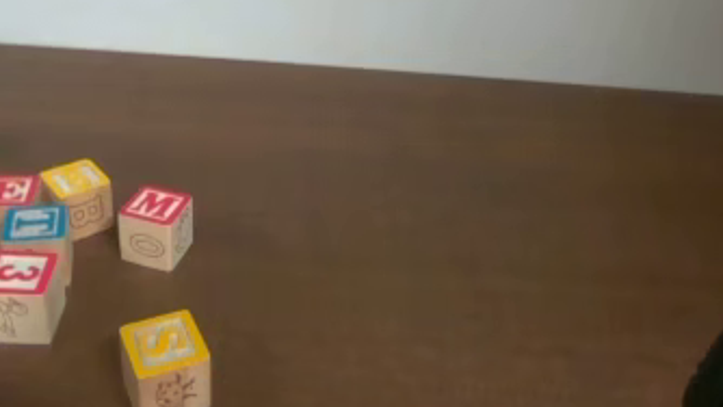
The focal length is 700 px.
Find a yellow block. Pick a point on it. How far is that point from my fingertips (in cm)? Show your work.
Where the fingertips would meet: at (286, 405), depth ≈ 9.5 cm
Yellow block: at (161, 340), depth ≈ 29.0 cm
Ahead = object depth - fingertip depth = 29.0 - 9.5 = 19.5 cm
Right of the fingertips ≈ -5.2 cm
Down from the fingertips ≈ 4.5 cm
Straight-line distance = √(ahead² + right² + down²) = √(19.5² + (-5.2)² + 4.5²) = 20.7 cm
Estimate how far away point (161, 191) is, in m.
0.386
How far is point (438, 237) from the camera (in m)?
0.420
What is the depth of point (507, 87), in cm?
61.7
